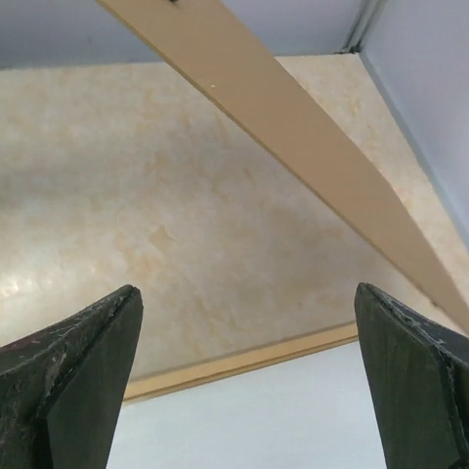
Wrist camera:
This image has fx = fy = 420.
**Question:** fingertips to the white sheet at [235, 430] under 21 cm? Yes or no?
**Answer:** No.

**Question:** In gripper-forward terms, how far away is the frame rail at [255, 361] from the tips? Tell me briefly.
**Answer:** Around 13.2 cm forward.

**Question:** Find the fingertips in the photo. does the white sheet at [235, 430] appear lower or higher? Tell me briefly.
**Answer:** In the photo, the white sheet at [235, 430] appears lower than the fingertips.

